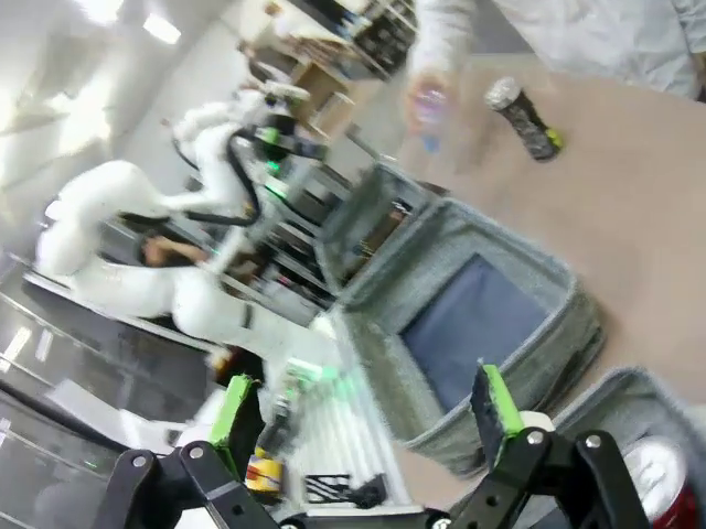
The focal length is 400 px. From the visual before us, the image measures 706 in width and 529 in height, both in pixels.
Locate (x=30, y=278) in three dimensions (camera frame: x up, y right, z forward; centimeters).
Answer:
(-4.3, -275.9, 262.0)

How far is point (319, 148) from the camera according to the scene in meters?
0.686

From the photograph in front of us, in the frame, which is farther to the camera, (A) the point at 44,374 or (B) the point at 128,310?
(A) the point at 44,374

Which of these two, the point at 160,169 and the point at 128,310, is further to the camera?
the point at 160,169

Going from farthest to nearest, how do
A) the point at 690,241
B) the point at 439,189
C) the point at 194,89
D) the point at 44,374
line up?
the point at 194,89, the point at 44,374, the point at 439,189, the point at 690,241

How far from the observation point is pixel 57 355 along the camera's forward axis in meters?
2.514

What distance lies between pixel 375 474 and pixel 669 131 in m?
0.704

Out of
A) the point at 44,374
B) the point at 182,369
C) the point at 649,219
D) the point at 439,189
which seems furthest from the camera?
the point at 182,369

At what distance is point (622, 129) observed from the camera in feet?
1.405

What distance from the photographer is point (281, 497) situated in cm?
82.1

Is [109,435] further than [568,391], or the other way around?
[109,435]

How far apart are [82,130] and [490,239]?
388.3 cm

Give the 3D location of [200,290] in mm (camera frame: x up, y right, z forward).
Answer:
(-35, -316, 779)

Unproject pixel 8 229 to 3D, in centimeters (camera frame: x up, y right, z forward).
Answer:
(36.8, -292.8, 246.4)

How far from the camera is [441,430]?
31.4 cm

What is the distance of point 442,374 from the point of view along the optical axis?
482 mm

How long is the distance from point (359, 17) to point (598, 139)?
5237mm

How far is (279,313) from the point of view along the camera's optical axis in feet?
8.028

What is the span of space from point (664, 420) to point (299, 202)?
7.993 feet

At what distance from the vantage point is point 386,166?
788 millimetres

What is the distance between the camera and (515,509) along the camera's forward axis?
0.077 metres

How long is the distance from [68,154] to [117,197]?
3303mm

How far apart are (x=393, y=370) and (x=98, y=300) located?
0.623 meters
